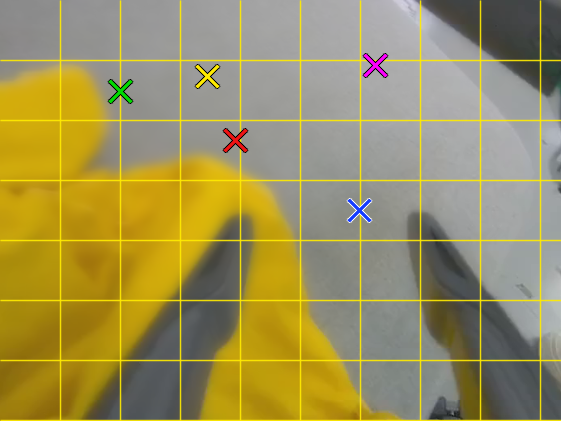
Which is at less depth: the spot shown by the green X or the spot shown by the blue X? spot shown by the green X
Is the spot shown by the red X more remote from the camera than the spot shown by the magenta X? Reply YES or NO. NO
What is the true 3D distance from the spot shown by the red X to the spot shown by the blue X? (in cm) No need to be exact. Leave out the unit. 9
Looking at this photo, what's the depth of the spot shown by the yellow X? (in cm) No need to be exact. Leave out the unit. 23
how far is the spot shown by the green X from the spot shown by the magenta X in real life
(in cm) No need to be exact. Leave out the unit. 20
